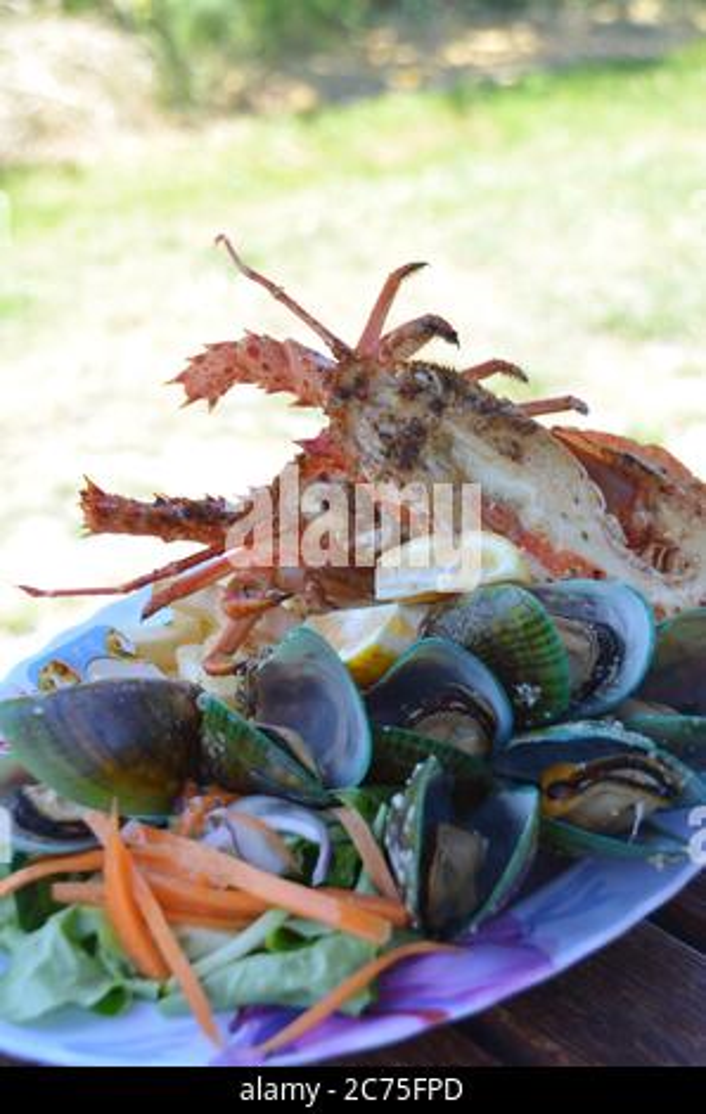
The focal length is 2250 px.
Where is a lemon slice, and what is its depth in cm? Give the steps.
Position in the image: (448, 570)
Opposite edges: (375, 577), (522, 555)
Size in pixels = √((522 − 375)² + (577 − 555)²) = 149 px
Real size ≈ 6.6 cm
Distance = focal length × real size ÷ size in pixels = 2250 × 6.6 ÷ 149 = 99.7 cm
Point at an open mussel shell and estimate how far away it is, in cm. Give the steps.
Position in the image: (458, 847)
Opposite edges: (434, 935), (477, 783)
Size in pixels = √((477 − 434)² + (935 − 783)²) = 158 px
Real size ≈ 6.1 cm
Distance = focal length × real size ÷ size in pixels = 2250 × 6.1 ÷ 158 = 86.9 cm
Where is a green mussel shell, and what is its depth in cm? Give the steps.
Position in the image: (512, 648)
Opposite edges: (465, 596), (565, 709)
Size in pixels = √((565 − 465)² + (709 − 596)²) = 151 px
Real size ≈ 6.4 cm
Distance = focal length × real size ÷ size in pixels = 2250 × 6.4 ÷ 151 = 95.4 cm
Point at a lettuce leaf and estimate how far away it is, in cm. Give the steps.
Position in the image: (285, 977)
Opposite edges: (162, 1003), (375, 954)
Size in pixels = √((375 − 162)² + (1003 − 954)²) = 219 px
Real size ≈ 8.3 cm
Distance = focal length × real size ÷ size in pixels = 2250 × 8.3 ÷ 219 = 85.3 cm
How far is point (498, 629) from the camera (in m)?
0.953
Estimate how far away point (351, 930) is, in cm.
85.5
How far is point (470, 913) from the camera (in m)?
0.866
